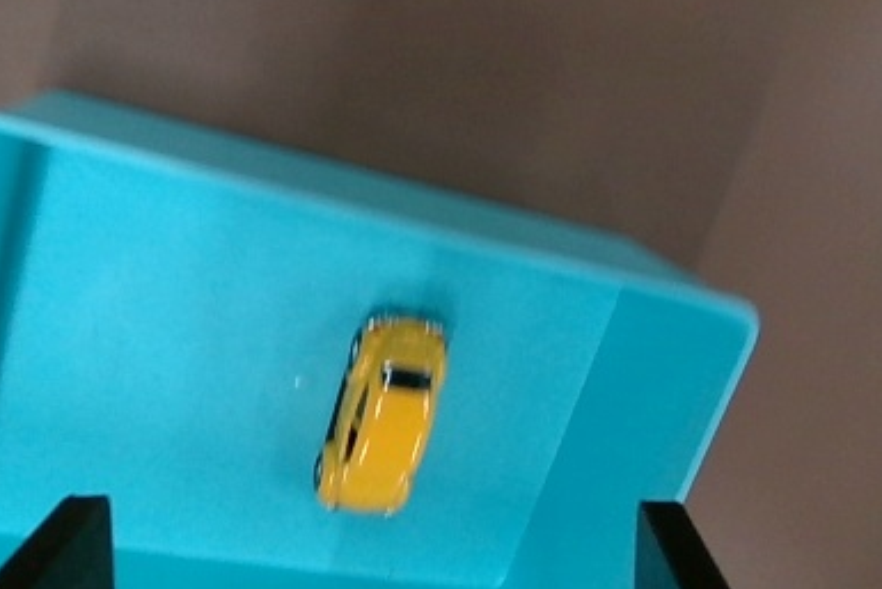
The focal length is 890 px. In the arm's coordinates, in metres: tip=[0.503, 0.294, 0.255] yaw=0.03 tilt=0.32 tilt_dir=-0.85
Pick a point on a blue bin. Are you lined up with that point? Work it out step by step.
Blue bin: pixel (143, 292)
Where the gripper would land: (306, 199)
Error right in the picture ≈ -0.073 m
Error up in the picture ≈ -0.066 m
Picture right, in the arm's axes = (cos(yaw), sin(yaw)) = (cos(0.03), sin(0.03)) = (1.000, 0.030)
Picture up, in the arm's axes = (-sin(yaw), cos(yaw)) = (-0.030, 1.000)
Move = error right × picture right + error up × picture up = -0.073 × (1.000, 0.030) + (-0.066) × (-0.030, 1.000) = (-0.071, -0.068) m
Goal = tip + move = (0.503, 0.294) + (-0.071, -0.068) = (0.432, 0.226) m
Length of the move = √((-0.071)² + (-0.068)²) = 0.098 m
Lined up (within 0.02 m)? 0.098 ≥ 0.02, so no
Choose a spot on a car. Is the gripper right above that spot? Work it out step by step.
Car: pixel (392, 379)
Where the gripper would land: (306, 199)
Error right in the picture ≈ 0.038 m
Error up in the picture ≈ -0.112 m
Picture right, in the arm's axes = (cos(yaw), sin(yaw)) = (cos(0.03), sin(0.03)) = (1.000, 0.030)
Picture up, in the arm's axes = (-sin(yaw), cos(yaw)) = (-0.030, 1.000)
Move = error right × picture right + error up × picture up = 0.038 × (1.000, 0.030) + (-0.112) × (-0.030, 1.000) = (0.041, -0.111) m
Goal = tip + move = (0.503, 0.294) + (0.041, -0.111) = (0.544, 0.183) m
Length of the move = √(0.041² + (-0.111)²) = 0.118 m
Lined up (within 0.02 m)? 0.118 ≥ 0.02, so no
